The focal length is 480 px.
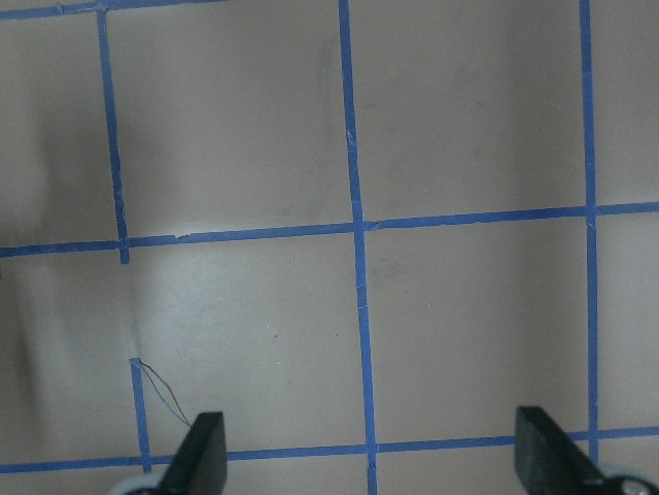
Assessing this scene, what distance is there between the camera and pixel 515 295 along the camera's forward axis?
19.69 inches

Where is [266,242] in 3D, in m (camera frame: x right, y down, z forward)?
(-0.068, -0.005, 0.499)

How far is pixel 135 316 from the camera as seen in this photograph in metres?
0.51

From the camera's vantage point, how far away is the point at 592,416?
511 mm

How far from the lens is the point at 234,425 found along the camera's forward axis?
0.52m

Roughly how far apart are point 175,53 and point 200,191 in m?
0.14

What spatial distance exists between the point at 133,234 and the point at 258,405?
225 mm

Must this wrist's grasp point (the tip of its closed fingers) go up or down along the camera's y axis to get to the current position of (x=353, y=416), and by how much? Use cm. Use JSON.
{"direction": "down", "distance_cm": 12.4}

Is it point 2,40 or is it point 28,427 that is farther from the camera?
point 28,427

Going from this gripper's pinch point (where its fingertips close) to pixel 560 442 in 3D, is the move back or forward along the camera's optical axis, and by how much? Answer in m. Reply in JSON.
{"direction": "back", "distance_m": 0.039}

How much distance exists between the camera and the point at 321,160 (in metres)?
0.49

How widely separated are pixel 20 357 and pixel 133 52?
13.64 inches

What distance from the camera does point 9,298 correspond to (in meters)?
0.51

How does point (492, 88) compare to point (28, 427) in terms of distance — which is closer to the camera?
point (492, 88)

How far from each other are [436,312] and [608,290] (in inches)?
7.08

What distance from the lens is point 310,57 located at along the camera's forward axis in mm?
480

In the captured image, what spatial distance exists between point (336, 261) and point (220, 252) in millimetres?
121

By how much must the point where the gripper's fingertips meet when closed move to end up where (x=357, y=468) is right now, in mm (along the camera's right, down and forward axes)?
(17, 183, 362)

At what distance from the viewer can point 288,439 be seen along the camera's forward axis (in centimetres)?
52.0

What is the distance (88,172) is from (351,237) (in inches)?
11.06

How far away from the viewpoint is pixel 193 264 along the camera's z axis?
1.650ft

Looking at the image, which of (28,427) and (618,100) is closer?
(618,100)

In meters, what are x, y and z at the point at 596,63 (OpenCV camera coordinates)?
(0.264, -0.183, 0.475)

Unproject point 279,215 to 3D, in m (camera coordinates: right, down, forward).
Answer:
(-0.054, -0.034, 0.496)

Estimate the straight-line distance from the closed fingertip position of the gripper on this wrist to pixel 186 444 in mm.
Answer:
61
